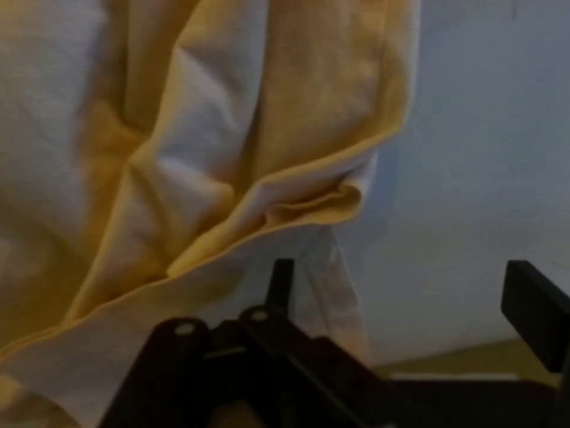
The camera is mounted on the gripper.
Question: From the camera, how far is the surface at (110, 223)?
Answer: roughly 16 centimeters

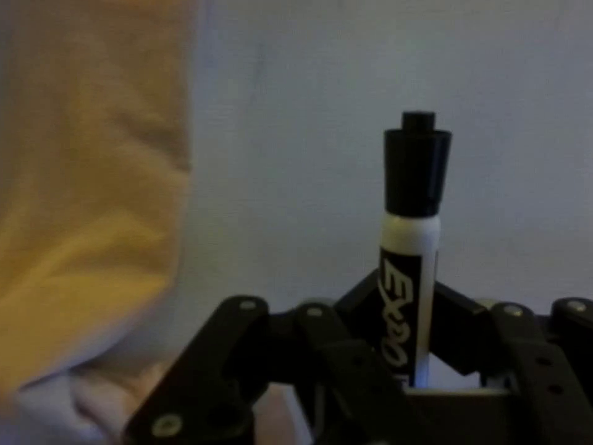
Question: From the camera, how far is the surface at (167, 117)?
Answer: roughly 19 centimeters

